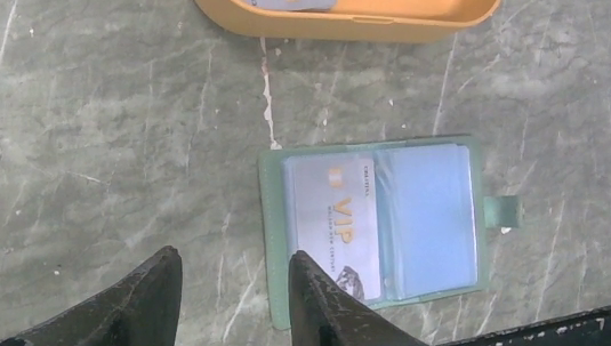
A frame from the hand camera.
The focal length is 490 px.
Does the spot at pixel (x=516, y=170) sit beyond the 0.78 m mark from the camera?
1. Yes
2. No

2

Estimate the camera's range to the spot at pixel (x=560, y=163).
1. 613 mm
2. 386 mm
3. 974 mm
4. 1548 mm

2

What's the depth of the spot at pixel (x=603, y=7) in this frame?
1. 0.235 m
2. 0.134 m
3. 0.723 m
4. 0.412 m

4

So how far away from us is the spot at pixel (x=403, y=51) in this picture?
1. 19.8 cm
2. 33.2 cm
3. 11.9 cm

2

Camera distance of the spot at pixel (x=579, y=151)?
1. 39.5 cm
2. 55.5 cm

1

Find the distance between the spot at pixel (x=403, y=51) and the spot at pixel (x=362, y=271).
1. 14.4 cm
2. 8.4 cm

1

